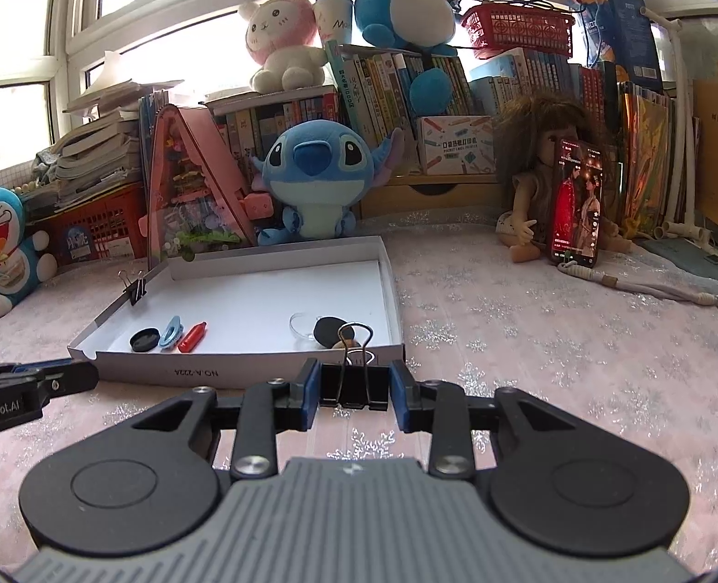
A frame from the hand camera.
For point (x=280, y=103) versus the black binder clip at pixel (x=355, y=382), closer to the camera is the black binder clip at pixel (x=355, y=382).
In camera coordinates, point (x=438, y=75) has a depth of 0.452 m.
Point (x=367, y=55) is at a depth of 0.487 m.
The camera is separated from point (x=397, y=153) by 0.474 m.
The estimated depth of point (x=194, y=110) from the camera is 0.390 m.
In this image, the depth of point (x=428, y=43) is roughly 0.488 m.
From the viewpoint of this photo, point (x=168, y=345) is 0.279 m away.
